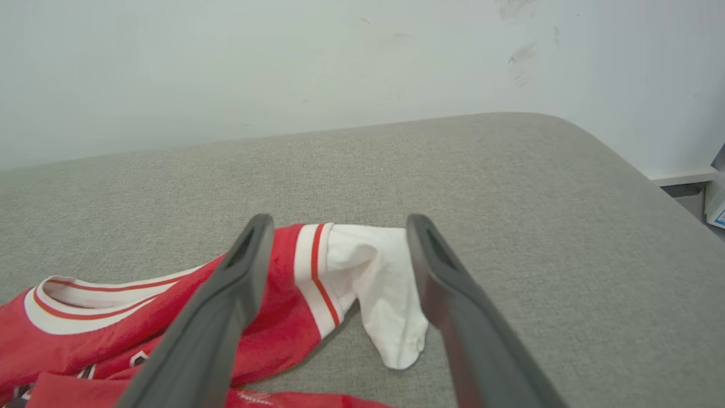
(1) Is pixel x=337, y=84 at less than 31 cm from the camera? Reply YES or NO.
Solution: NO.
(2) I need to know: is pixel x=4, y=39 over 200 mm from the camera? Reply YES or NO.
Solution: YES.
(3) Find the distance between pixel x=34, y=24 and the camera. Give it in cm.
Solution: 44.8 cm.
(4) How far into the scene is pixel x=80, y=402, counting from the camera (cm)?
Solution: 13.2 cm.
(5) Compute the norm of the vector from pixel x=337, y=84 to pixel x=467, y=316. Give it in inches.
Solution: 21.2 in.
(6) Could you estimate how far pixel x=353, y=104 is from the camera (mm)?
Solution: 585 mm.
